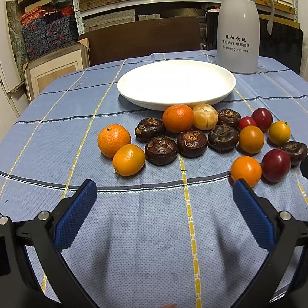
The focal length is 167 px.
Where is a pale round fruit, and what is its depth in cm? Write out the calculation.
Position in the image: (204, 116)
Edge pixels: (194, 117), (218, 116)
Span in the image = √((218 − 194)² + (117 − 116)²) = 24 px
Real span ≈ 3.6 cm
Distance = focal length × real span / span in the image = 167 × 3.6 / 24 = 25.1 cm
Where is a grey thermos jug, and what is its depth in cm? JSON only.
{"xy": [238, 29], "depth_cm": 36.0}
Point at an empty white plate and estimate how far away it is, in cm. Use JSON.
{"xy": [176, 83], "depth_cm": 38.6}
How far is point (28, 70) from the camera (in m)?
0.97
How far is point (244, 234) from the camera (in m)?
0.13
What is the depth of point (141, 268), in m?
0.12
